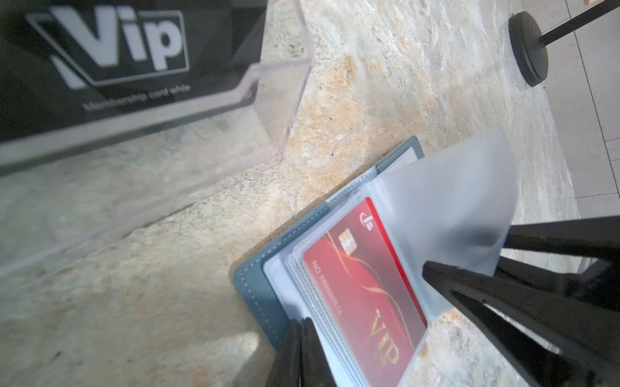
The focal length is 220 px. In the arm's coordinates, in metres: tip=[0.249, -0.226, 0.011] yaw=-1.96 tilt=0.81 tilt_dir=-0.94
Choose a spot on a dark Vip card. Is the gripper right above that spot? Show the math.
Dark Vip card: at (100, 50)
Where the gripper would land: (288, 326)
Error right in the picture ≈ -0.069 m
Error up in the picture ≈ 0.076 m
Picture right, in the arm's axes = (cos(yaw), sin(yaw)) = (cos(-1.96), sin(-1.96)) = (-0.379, -0.925)
Picture up, in the arm's axes = (-sin(yaw), cos(yaw)) = (0.925, -0.379)
Move = error right × picture right + error up × picture up = -0.069 × (-0.379, -0.925) + 0.076 × (0.925, -0.379) = (0.096, 0.035) m
New position = tip + move = (0.249, -0.226) + (0.096, 0.035) = (0.345, -0.191) m
Length of the move = √(0.096² + 0.035²) = 0.102 m
Lined up (within 0.02 m)? 0.102 ≥ 0.02, so no
